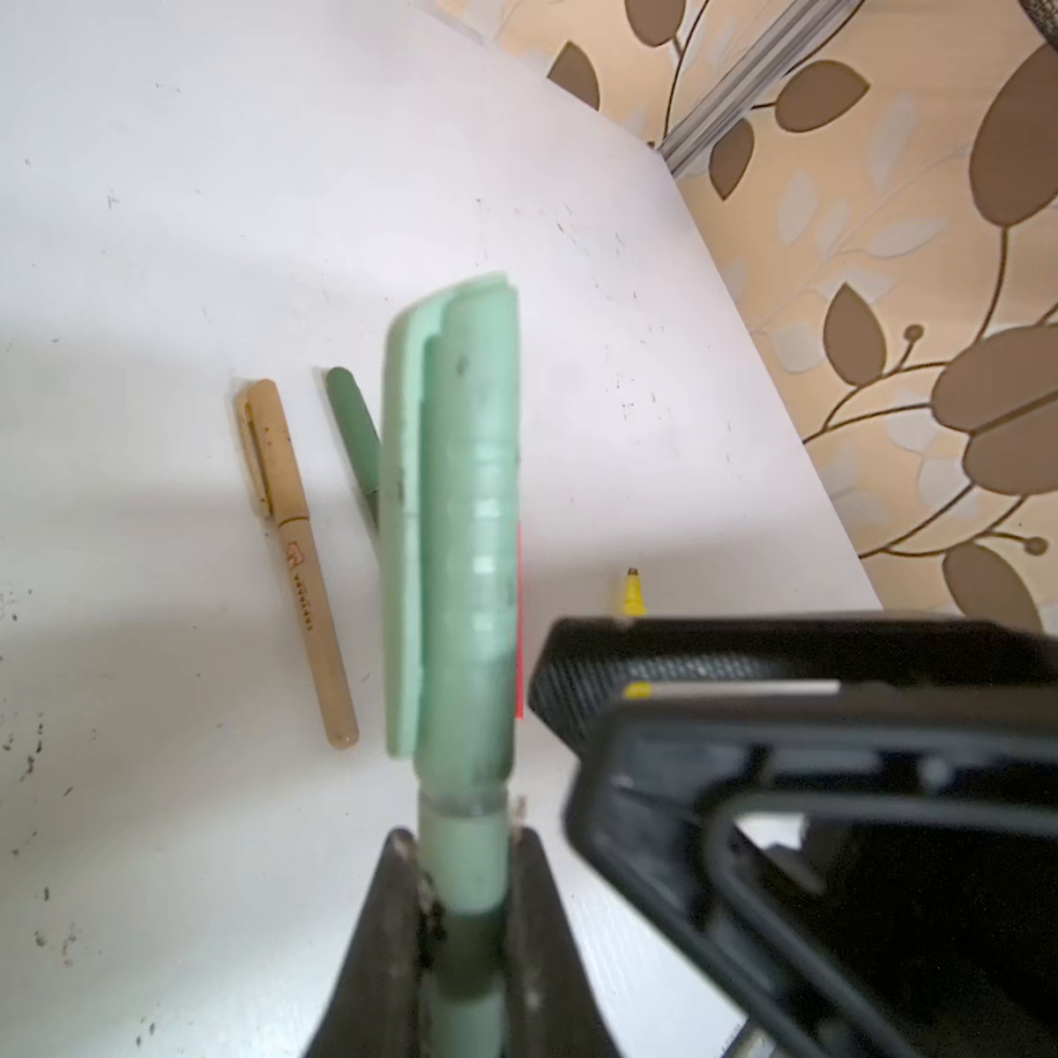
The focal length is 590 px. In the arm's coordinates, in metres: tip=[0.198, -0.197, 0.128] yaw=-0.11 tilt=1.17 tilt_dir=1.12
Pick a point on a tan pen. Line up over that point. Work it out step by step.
Tan pen: at (300, 567)
Going straight down, the gripper lands at: (222, 898)
Error right in the image ≈ 0.002 m
Error up in the image ≈ 0.098 m
Image right, in the arm's axes = (cos(yaw), sin(yaw)) = (cos(-0.11), sin(-0.11)) = (0.994, -0.110)
Image up, in the arm's axes = (-sin(yaw), cos(yaw)) = (0.110, 0.994)
Move = error right × image right + error up × image up = 0.002 × (0.994, -0.110) + 0.098 × (0.110, 0.994) = (0.013, 0.097) m
Target = tip + move = (0.198, -0.197) + (0.013, 0.097) = (0.211, -0.100) m
Length of the move = √(0.013² + 0.097²) = 0.098 m
Lined up to begin with (within 0.02 m)? 0.098 ≥ 0.02, so no
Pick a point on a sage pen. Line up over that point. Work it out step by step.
Sage pen: at (461, 816)
Going straight down, the gripper lands at: (222, 898)
Error right in the image ≈ -0.010 m, ignoring height (the point only appears right of the landing spot because of the viewpoint)
Error up in the image ≈ 0.004 m
Image right, in the arm's axes = (cos(yaw), sin(yaw)) = (cos(-0.11), sin(-0.11)) = (0.994, -0.110)
Image up, in the arm's axes = (-sin(yaw), cos(yaw)) = (0.110, 0.994)
Move = error right × image right + error up × image up = -0.010 × (0.994, -0.110) + 0.004 × (0.110, 0.994) = (-0.010, 0.005) m
Target = tip + move = (0.198, -0.197) + (-0.010, 0.005) = (0.188, -0.192) m
Length of the move = √((-0.010)² + 0.005²) = 0.011 m
Lined up to begin with (within 0.02 m)? 0.011 < 0.02, so yes
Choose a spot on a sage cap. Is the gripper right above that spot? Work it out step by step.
Sage cap: at (457, 512)
Going straight down, the gripper lands at: (222, 898)
Error right in the image ≈ -0.026 m, ignoring height (the point only appears right of the landing spot because of the viewpoint)
Error up in the image ≈ 0.035 m
Image right, in the arm's axes = (cos(yaw), sin(yaw)) = (cos(-0.11), sin(-0.11)) = (0.994, -0.110)
Image up, in the arm's axes = (-sin(yaw), cos(yaw)) = (0.110, 0.994)
Move = error right × image right + error up × image up = -0.026 × (0.994, -0.110) + 0.035 × (0.110, 0.994) = (-0.022, 0.038) m
Target = tip + move = (0.198, -0.197) + (-0.022, 0.038) = (0.176, -0.159) m
Length of the move = √((-0.022)² + 0.038²) = 0.044 m
Lined up (within 0.02 m)? 0.044 ≥ 0.02, so no
